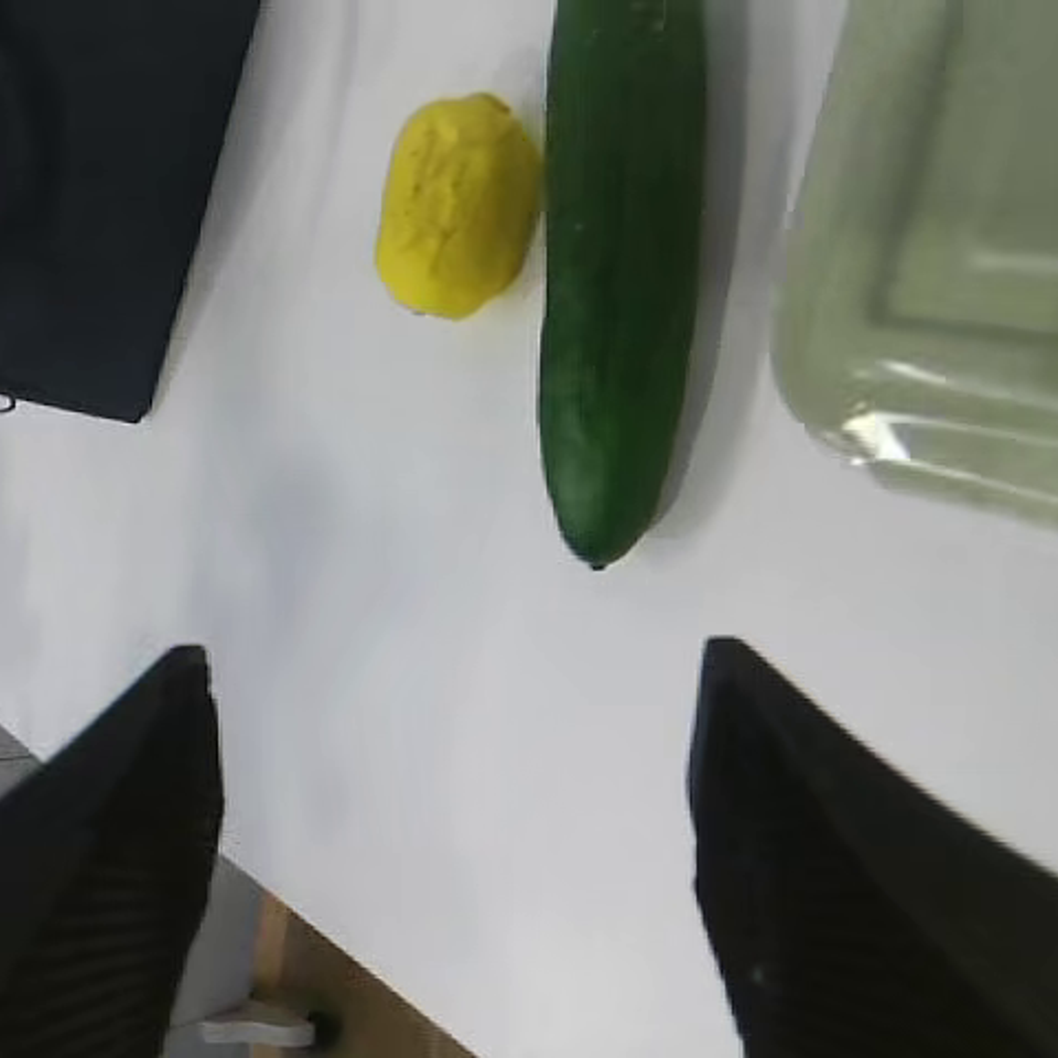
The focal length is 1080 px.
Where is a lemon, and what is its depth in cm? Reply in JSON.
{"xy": [463, 175], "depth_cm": 33.1}
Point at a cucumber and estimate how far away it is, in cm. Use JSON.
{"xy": [624, 131], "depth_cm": 28.0}
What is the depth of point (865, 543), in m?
0.26
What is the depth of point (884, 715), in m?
0.25
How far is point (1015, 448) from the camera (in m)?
0.18
